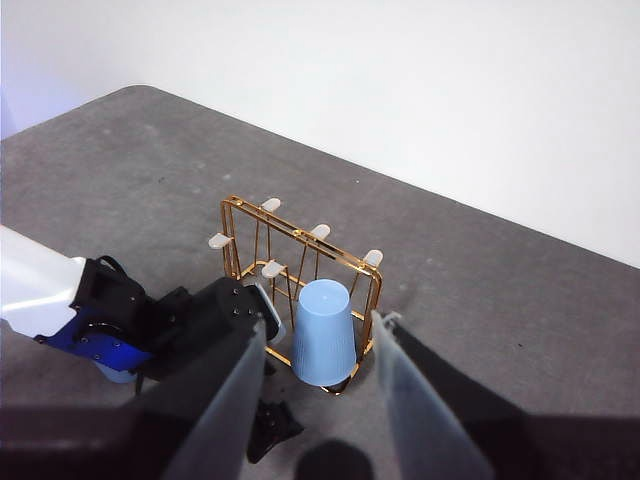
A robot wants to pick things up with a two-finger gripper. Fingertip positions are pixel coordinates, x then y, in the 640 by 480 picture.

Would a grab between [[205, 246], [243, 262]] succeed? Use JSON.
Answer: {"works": true}

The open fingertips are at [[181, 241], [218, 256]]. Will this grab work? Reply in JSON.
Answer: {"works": false, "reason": "finger_hits_object"}

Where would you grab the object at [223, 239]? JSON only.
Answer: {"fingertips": [[201, 248], [245, 264]]}

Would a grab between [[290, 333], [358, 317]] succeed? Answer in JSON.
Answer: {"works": true}

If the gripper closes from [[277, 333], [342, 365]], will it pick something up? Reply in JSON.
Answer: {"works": false, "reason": "misses"}

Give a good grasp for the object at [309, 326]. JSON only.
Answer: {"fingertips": [[286, 316], [358, 328]]}

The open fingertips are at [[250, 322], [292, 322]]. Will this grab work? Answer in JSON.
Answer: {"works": false, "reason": "misses"}

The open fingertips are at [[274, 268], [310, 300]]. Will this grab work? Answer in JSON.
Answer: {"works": false, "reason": "blocked"}

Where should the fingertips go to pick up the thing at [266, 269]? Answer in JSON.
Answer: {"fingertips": [[253, 285], [292, 286]]}

